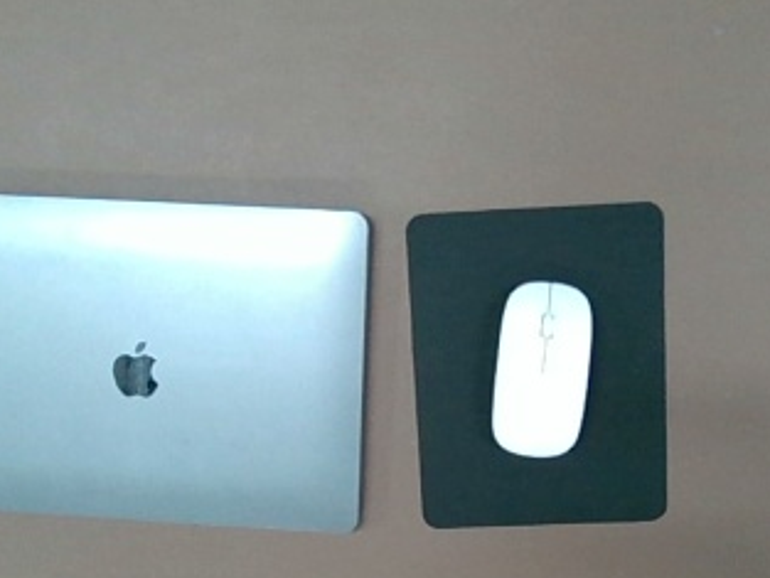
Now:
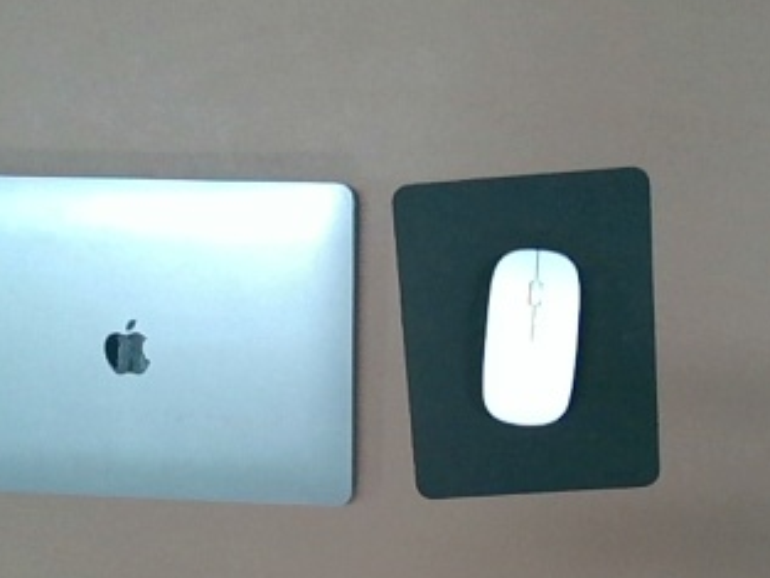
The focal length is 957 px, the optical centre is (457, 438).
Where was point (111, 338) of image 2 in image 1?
[120, 360]
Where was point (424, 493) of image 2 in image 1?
[430, 522]
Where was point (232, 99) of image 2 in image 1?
[248, 125]
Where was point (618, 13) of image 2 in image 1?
[636, 49]
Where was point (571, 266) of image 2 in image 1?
[584, 299]
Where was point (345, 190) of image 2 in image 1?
[359, 218]
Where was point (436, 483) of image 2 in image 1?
[443, 512]
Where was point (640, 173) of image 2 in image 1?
[654, 208]
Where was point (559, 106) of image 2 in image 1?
[575, 140]
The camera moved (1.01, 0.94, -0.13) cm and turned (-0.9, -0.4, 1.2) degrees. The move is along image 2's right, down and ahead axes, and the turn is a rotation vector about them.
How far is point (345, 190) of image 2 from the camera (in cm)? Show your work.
In image 1: (359, 218)
Lens distortion: small
With the camera's turn undone = (359, 218) rotated by (0.9, 0.4, -1.2) degrees = (361, 204)
Shift in x = 361 - 345 = 16 px
Pixels from centre = 361 - 457 = -96 px
Depth = (focal length * move right - pixels from centre * move ahead) / shift = (957 * 1.01 - (-96) * (-0.13)) / 16 = (966.57 - 12.48) / 16 = 954.09 / 16 = 59.6 cm
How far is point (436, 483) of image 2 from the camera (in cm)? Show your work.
In image 1: (443, 512)
Lens distortion: small
With the camera's turn undone = (443, 512) rotated by (0.9, 0.4, -1.2) degrees = (451, 497)
Shift in x = 451 - 436 = 15 px
Pixels from centre = 451 - 457 = -6 px
Depth = (focal length * move right - pixels from centre * move ahead) / shift = (957 * 1.01 - (-6) * (-0.13)) / 15 = (966.57 - 0.78) / 15 = 965.79 / 15 = 64.4 cm
